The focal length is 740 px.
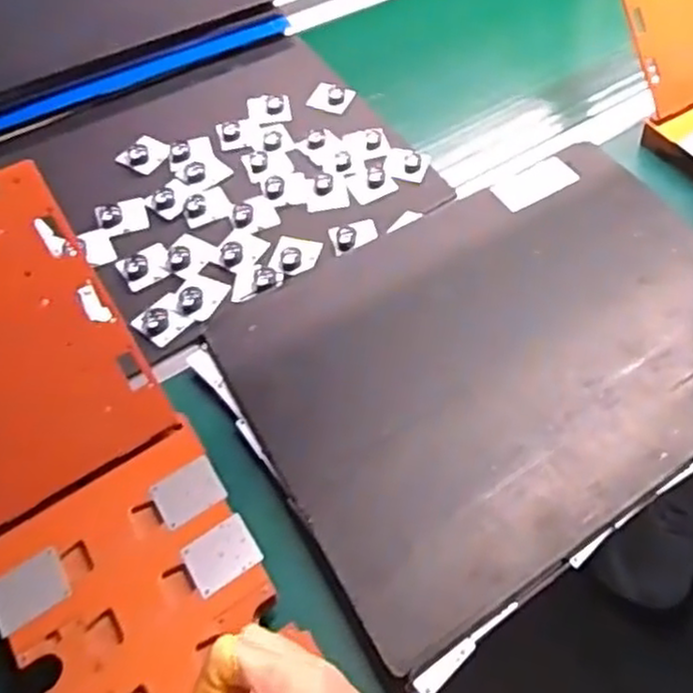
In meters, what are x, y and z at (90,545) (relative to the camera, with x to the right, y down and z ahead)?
(-0.181, 0.140, 0.613)

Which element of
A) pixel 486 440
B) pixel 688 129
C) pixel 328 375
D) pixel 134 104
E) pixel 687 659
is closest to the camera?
pixel 486 440

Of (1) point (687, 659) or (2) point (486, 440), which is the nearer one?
(2) point (486, 440)

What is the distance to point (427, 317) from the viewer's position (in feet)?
2.320

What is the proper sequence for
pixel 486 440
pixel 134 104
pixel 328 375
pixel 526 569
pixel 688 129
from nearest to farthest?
pixel 526 569
pixel 486 440
pixel 328 375
pixel 688 129
pixel 134 104

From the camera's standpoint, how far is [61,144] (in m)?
0.897

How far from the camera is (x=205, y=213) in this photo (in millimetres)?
821

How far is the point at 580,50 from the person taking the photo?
3.166 feet

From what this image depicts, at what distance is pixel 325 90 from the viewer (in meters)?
0.903

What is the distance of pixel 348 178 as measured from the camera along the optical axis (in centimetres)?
83.4

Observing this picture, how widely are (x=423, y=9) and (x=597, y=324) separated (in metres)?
0.596

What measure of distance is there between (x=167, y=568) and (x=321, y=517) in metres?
0.113

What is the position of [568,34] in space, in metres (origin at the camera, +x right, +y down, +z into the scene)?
(0.316, -0.447, 0.979)

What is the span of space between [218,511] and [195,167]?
40.8 cm

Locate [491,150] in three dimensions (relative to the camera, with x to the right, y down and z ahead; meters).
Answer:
(0.175, -0.237, 0.858)

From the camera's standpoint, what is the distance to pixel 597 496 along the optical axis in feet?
1.942

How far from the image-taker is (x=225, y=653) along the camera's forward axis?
40.6 centimetres

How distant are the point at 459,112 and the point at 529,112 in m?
0.093

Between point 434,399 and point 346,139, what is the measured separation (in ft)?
1.233

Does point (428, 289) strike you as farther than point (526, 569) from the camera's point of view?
Yes

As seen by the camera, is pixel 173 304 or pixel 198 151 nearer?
pixel 173 304

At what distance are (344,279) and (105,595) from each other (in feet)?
1.095

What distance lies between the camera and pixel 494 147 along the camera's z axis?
86.1cm
